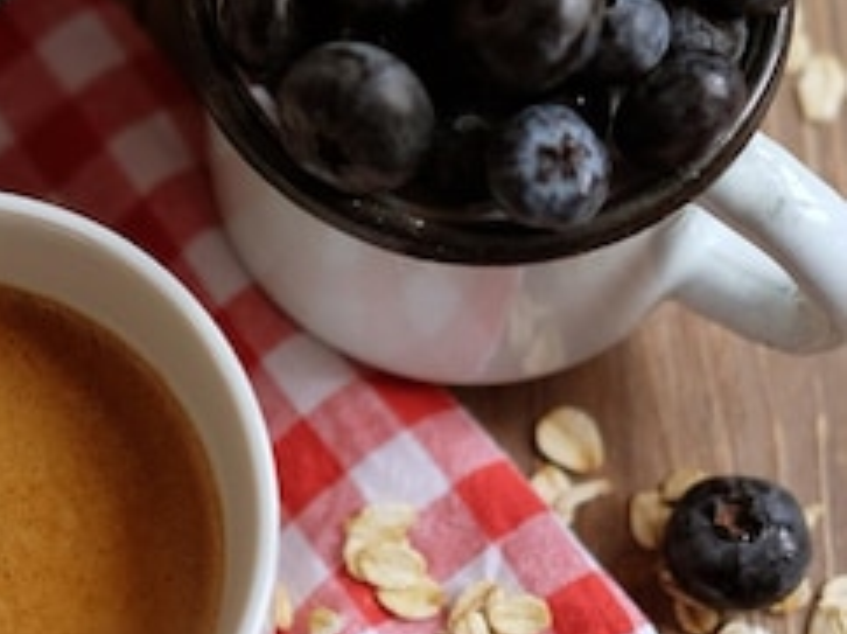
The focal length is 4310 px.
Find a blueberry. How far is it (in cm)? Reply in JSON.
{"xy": [355, 117], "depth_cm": 48.3}
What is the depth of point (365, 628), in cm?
53.6
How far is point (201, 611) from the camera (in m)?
0.50
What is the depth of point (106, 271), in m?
0.51
